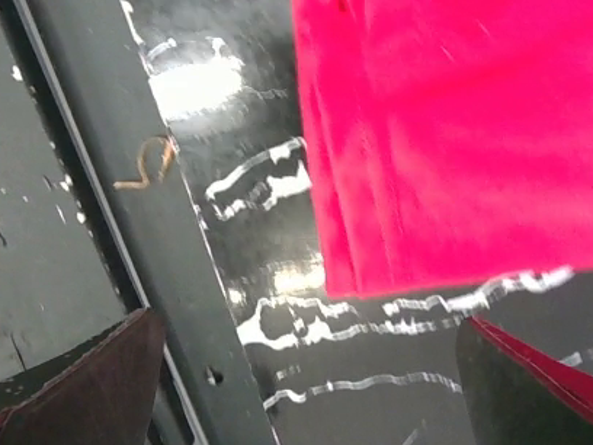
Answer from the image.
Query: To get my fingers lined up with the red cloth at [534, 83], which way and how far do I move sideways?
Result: 7.7 cm to the right
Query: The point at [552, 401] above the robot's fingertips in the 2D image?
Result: no
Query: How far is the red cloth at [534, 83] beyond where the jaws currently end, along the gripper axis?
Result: 8.4 cm
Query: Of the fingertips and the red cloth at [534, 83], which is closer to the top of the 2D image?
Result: the red cloth at [534, 83]
